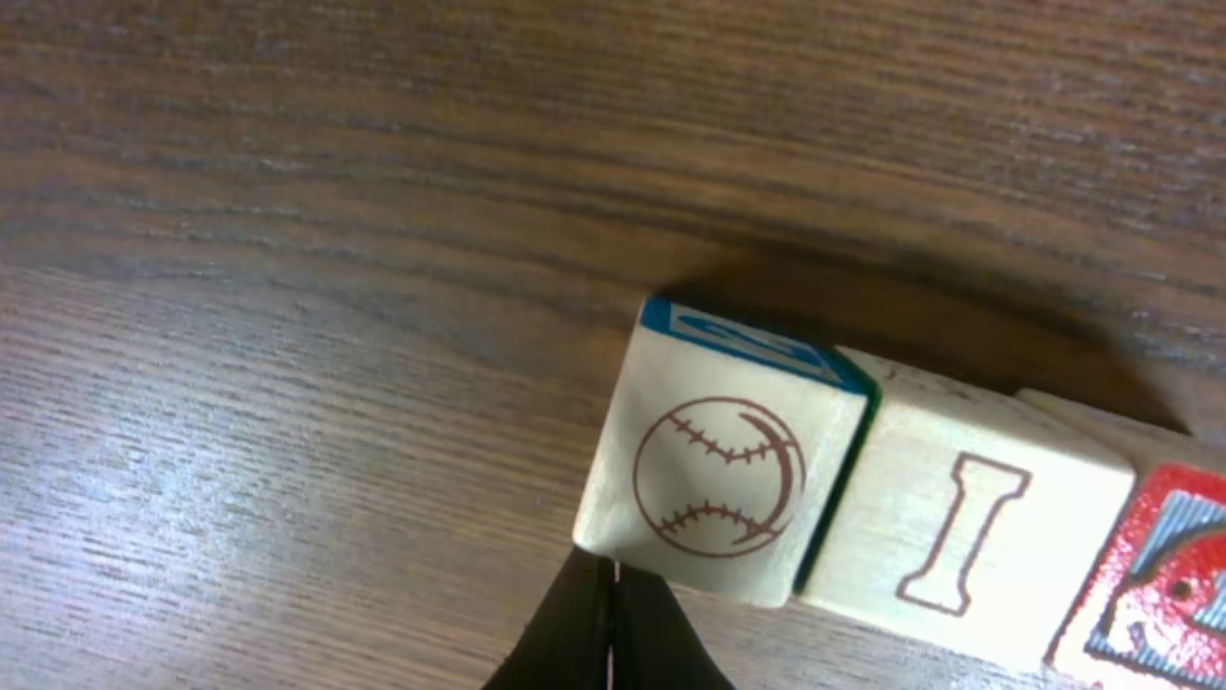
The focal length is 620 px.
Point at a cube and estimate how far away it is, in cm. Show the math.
Position in the image: (738, 403)
Edges: (605, 421), (830, 490)
Span in the image = √((830 - 605)² + (490 - 421)²) = 235 px
Actual span ≈ 2.8 cm
Depth = focal length · actual span / span in the image = 620 · 2.8 / 235 = 7.4 cm
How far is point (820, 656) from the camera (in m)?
0.112
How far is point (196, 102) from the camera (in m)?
0.106
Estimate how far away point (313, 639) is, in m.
0.124
